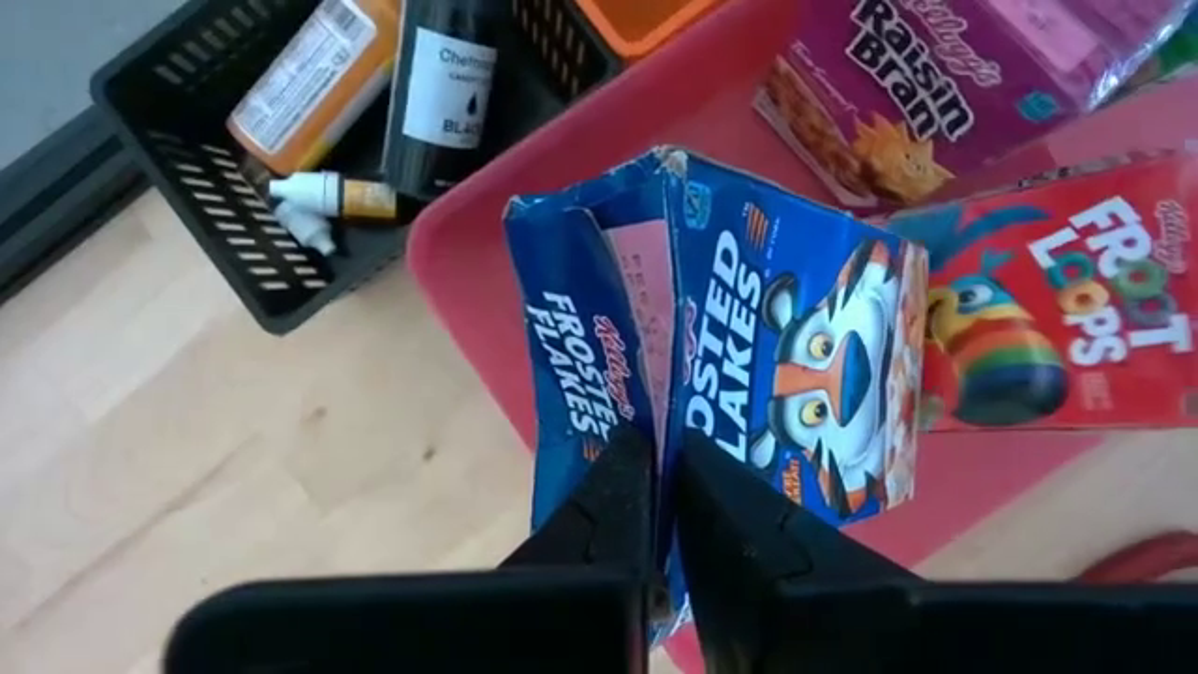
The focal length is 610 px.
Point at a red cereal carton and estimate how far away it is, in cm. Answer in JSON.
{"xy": [1062, 296], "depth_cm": 17.5}
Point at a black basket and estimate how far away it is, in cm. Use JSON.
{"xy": [169, 90], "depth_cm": 22.1}
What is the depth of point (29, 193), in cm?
24.3
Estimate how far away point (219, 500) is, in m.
0.263
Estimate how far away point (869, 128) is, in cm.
19.5
